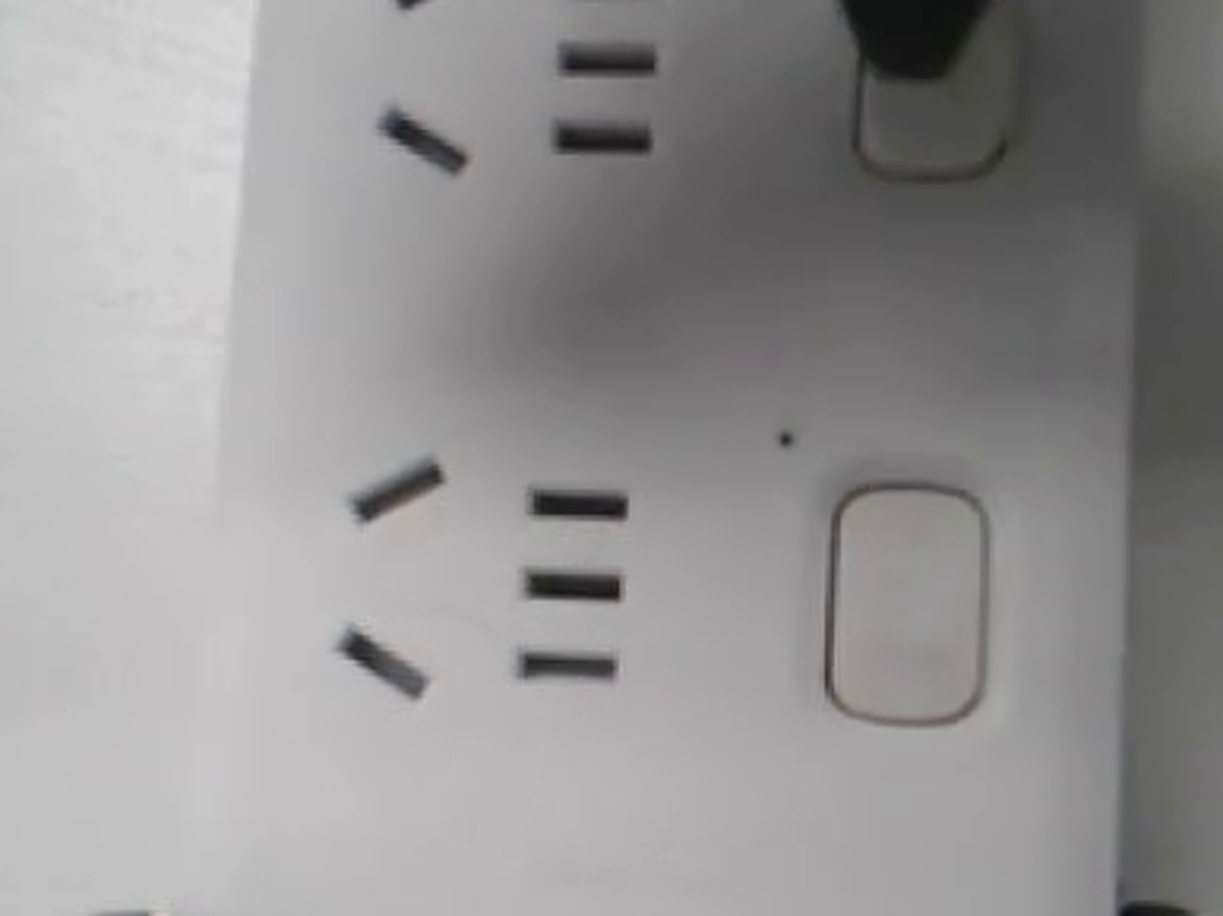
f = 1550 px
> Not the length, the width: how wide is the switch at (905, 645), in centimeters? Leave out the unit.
1.1
